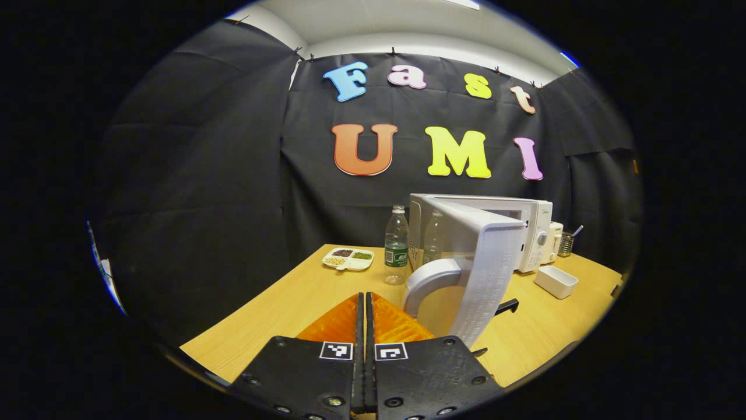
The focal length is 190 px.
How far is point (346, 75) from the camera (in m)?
0.79
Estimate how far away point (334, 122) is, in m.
0.81
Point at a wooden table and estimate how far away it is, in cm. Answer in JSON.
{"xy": [291, 297], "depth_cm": 34.4}
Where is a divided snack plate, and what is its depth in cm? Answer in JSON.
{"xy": [346, 254], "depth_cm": 60.4}
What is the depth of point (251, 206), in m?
0.65
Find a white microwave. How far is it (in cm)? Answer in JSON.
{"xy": [527, 218], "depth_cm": 36.5}
